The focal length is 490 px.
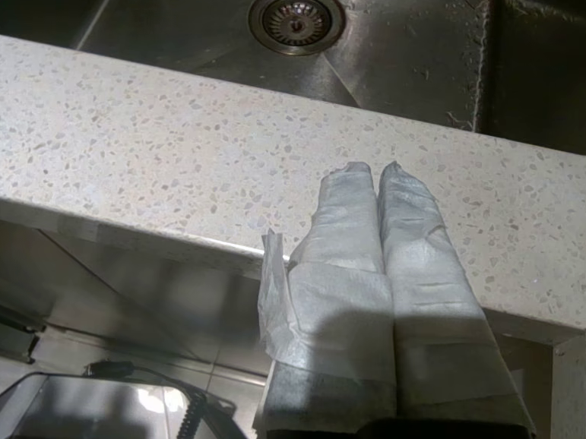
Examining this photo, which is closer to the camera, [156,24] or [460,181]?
[460,181]

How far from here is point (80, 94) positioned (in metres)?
0.28

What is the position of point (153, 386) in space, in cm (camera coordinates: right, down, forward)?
(-21.0, 25.3, 76.0)

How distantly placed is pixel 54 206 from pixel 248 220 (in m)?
0.10

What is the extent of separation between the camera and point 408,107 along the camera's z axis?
0.53m

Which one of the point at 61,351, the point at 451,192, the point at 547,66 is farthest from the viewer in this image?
the point at 61,351

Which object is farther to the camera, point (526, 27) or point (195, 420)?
point (195, 420)

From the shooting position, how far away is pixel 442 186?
0.820 ft

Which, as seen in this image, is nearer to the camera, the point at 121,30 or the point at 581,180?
the point at 581,180

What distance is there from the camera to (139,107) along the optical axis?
27.5 cm

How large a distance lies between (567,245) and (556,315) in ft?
0.12

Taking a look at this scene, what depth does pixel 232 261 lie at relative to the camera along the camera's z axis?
25.1cm

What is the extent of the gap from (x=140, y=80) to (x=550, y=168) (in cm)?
23.1

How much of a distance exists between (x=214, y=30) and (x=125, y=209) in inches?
16.08

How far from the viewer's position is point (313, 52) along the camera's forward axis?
22.56 inches

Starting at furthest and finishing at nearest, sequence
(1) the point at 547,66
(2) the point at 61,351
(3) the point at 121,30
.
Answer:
(2) the point at 61,351
(3) the point at 121,30
(1) the point at 547,66

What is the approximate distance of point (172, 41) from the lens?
1.927 feet

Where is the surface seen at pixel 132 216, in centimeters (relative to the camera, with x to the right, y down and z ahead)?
(-7.9, -0.2, 24.9)

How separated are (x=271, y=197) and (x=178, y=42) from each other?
409mm

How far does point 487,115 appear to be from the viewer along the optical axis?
516mm

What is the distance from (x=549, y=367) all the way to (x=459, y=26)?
0.47 meters

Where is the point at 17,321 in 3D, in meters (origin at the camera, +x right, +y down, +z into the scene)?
(-0.507, 0.189, 0.942)

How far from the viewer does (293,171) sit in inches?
10.09
